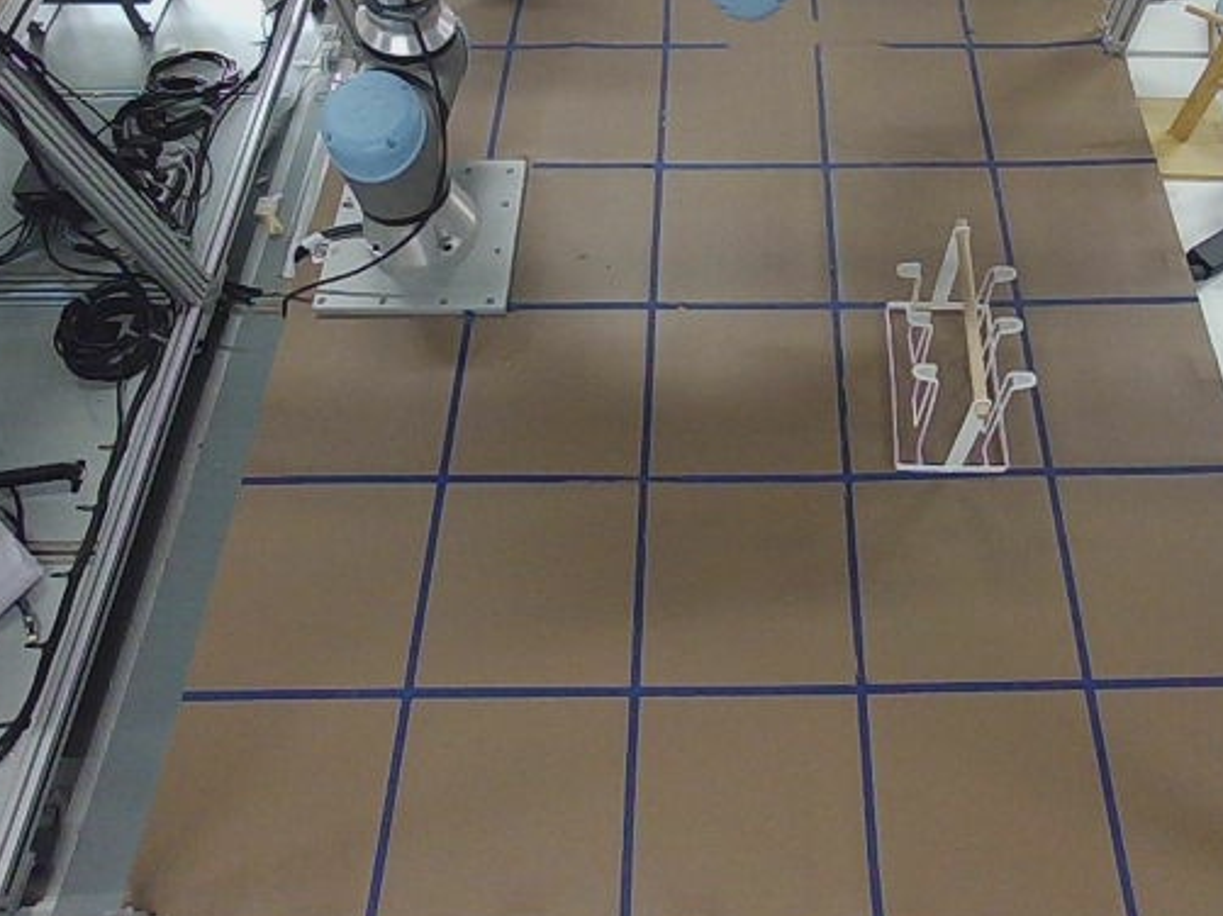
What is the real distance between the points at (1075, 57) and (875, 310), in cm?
57.4
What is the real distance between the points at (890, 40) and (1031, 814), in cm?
108.9
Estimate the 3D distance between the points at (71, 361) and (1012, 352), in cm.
188.1
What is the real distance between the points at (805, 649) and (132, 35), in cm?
243.8
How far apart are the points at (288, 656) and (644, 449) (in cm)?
44.0
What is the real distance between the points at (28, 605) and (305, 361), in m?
0.990
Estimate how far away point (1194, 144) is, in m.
1.393
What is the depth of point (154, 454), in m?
1.808
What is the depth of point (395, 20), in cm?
103.8
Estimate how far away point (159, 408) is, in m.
1.856
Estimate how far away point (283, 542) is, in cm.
102.8
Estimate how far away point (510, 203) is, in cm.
125.3
